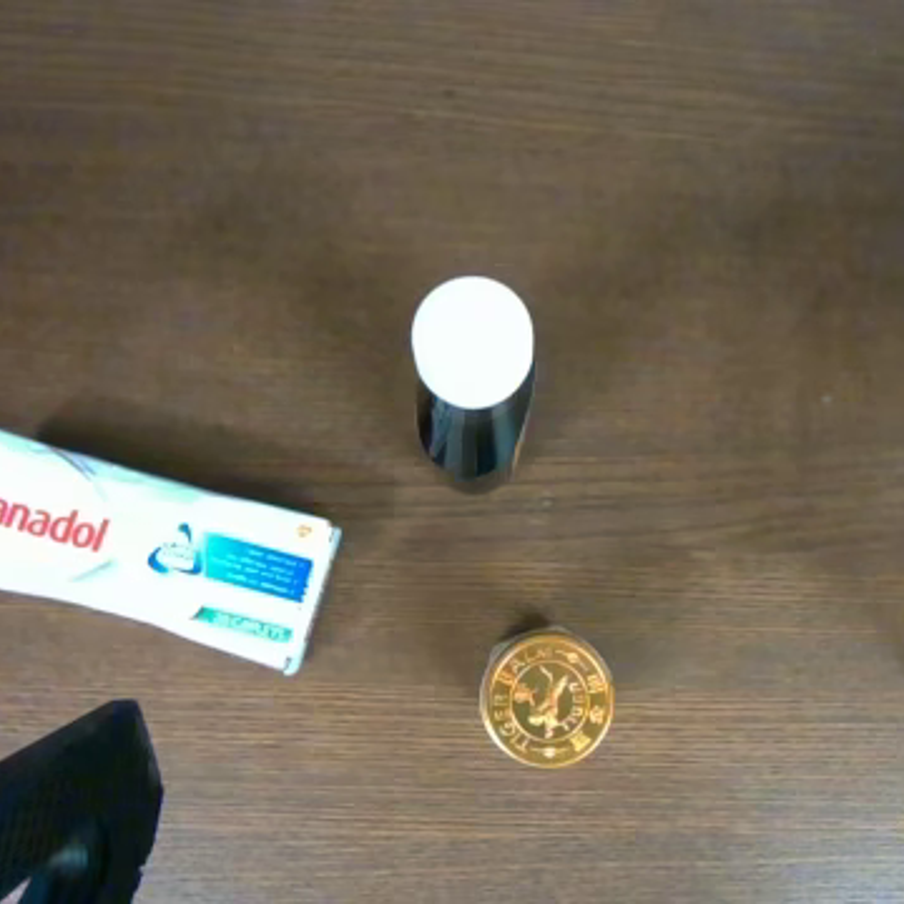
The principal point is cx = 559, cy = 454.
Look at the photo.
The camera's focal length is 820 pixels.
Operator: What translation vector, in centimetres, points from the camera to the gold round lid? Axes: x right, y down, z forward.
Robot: (-0.3, 7.4, 24.2)
